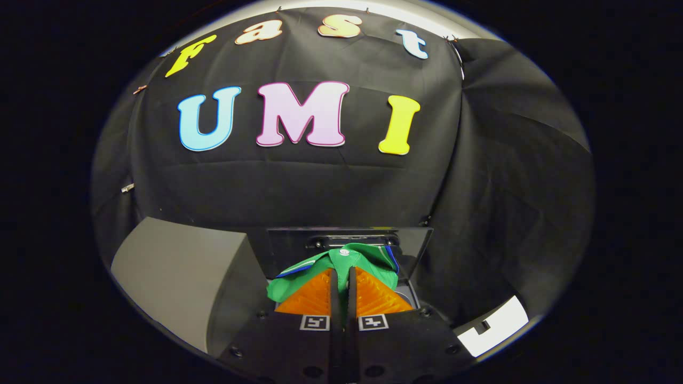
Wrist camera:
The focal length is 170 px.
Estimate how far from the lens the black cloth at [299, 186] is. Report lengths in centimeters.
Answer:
~72.9cm
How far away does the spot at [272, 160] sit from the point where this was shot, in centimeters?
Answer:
~64.8cm
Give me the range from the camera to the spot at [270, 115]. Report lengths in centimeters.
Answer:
~55.3cm
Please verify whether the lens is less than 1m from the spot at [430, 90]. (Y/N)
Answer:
Y
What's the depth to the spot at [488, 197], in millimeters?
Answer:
~591mm
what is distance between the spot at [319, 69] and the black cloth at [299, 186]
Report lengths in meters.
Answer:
~0.588m
